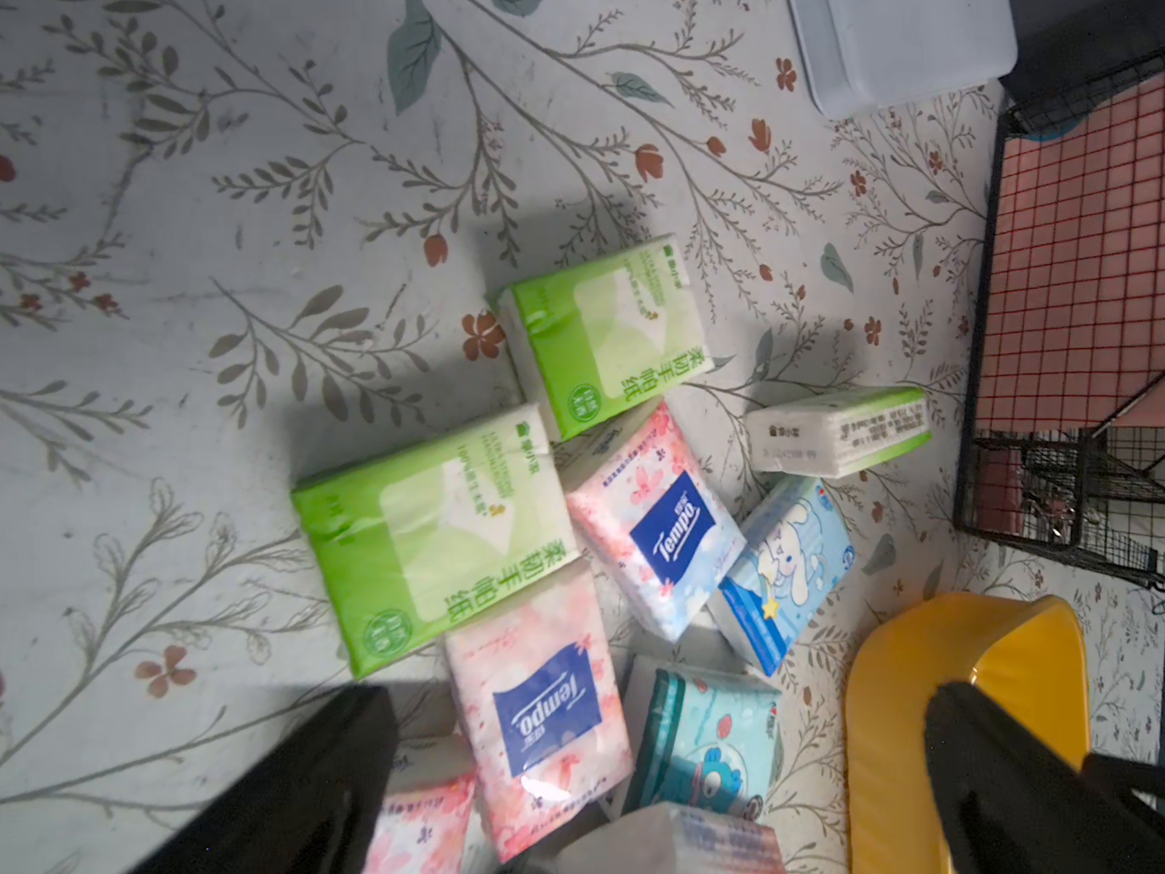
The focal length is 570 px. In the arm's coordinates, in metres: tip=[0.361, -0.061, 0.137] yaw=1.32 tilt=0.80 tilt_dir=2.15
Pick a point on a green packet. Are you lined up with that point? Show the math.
Green packet: pixel (439, 526)
Going straight down, the gripper lands at: (472, 594)
Error right in the picture ≈ -0.010 m
Error up in the picture ≈ 0.020 m
Picture right, in the arm's axes = (cos(yaw), sin(yaw)) = (cos(1.32), sin(1.32)) = (0.248, 0.969)
Picture up, in the arm's axes = (-sin(yaw), cos(yaw)) = (-0.969, 0.248)
Move = error right · picture right + error up · picture up = -0.010 · (0.248, 0.969) + 0.020 · (-0.969, 0.248) = (-0.022, -0.005) m
Target = tip + move = (0.361, -0.061) + (-0.022, -0.005) = (0.339, -0.066) m
Length of the move = √((-0.022)² + (-0.005)²) = 0.023 m
Lined up (within 0.02 m)? 0.023 ≥ 0.02, so no
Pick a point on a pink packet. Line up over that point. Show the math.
Pink packet: pixel (529, 660)
Going straight down, the gripper lands at: (472, 594)
Error right in the picture ≈ 0.019 m
Error up in the picture ≈ -0.022 m
Picture right, in the arm's axes = (cos(yaw), sin(yaw)) = (cos(1.32), sin(1.32)) = (0.248, 0.969)
Picture up, in the arm's axes = (-sin(yaw), cos(yaw)) = (-0.969, 0.248)
Move = error right · picture right + error up · picture up = 0.019 · (0.248, 0.969) + (-0.022) · (-0.969, 0.248) = (0.026, 0.013) m
Target = tip + move = (0.361, -0.061) + (0.026, 0.013) = (0.387, -0.048) m
Length of the move = √(0.026² + 0.013²) = 0.029 m
Lined up before moving (within 0.02 m)? 0.029 ≥ 0.02, so no
